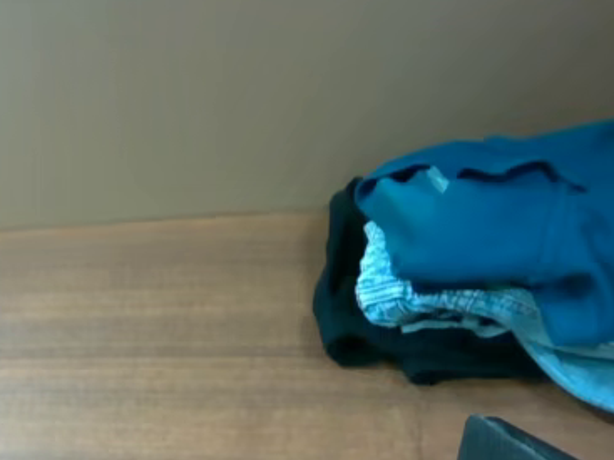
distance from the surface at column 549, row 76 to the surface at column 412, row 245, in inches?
11 inches
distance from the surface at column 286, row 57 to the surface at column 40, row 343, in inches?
14 inches
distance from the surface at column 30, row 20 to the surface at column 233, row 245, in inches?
12 inches
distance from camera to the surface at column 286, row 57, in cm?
52 centimeters
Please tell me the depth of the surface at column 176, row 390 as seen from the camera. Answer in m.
0.39 meters
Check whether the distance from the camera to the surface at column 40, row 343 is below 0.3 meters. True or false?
false
